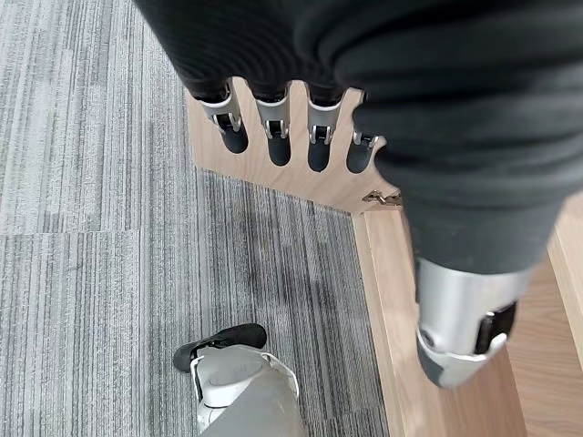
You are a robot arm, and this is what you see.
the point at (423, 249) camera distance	8 cm
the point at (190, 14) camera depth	7 cm
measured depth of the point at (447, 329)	8 cm
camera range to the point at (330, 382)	64 cm
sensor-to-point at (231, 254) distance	64 cm
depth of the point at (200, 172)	66 cm
